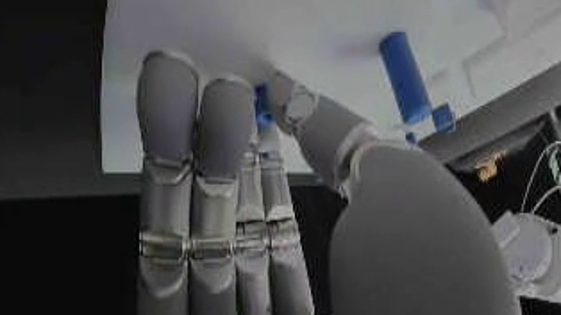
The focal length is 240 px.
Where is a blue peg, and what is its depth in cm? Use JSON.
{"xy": [408, 77], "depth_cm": 11.3}
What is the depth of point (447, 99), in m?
0.229
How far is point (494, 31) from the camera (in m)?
0.138
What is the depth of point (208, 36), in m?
0.098
